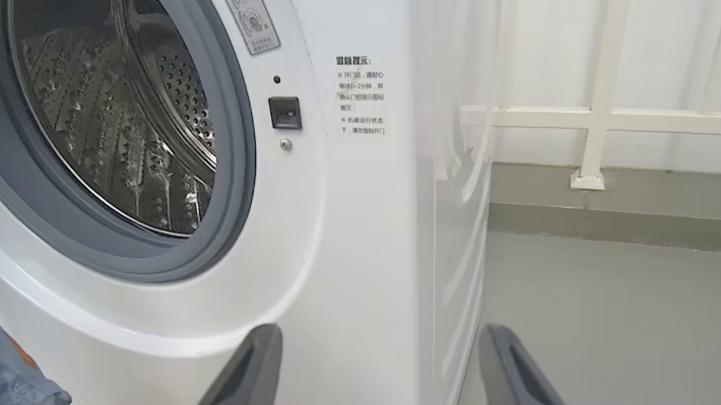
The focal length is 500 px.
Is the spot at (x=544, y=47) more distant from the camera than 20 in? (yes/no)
Yes
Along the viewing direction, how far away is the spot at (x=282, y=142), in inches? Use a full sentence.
From the lens, the spot at (x=282, y=142) is about 14 in away.
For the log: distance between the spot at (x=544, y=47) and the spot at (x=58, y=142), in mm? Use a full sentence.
The segment joining the spot at (x=544, y=47) and the spot at (x=58, y=142) has a length of 898 mm.
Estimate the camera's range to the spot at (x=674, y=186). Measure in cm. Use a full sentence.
From the viewpoint of this photo, the spot at (x=674, y=186) is 109 cm away.
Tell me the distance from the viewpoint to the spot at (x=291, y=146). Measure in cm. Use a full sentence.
The range from the camera to the spot at (x=291, y=146) is 35 cm.
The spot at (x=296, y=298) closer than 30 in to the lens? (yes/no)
Yes
